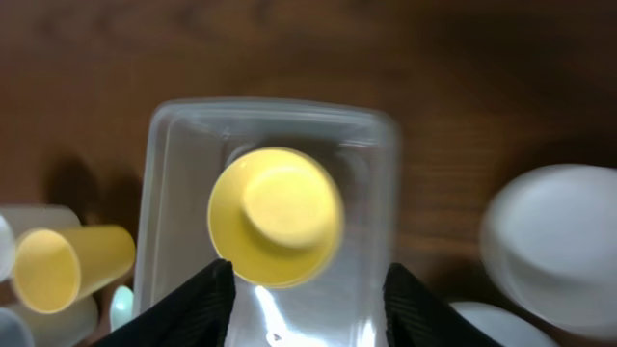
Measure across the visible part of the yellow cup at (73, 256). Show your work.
Real size ~ 6.5 cm
Opposite edges: (72, 230), (75, 300)
Apparent size = sqrt((75 - 72)**2 + (300 - 230)**2) = 70 px
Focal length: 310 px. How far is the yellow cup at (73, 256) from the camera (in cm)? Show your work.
Depth = focal length * real size / apparent size = 310 * 6.5 / 70 = 28.8 cm
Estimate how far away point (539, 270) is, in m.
0.273
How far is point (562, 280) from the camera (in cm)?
26.6
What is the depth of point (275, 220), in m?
0.299
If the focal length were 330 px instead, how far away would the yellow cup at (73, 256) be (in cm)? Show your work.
Depth = focal length * real size / apparent size = 330 * 6.5 / 70 = 30.6 cm
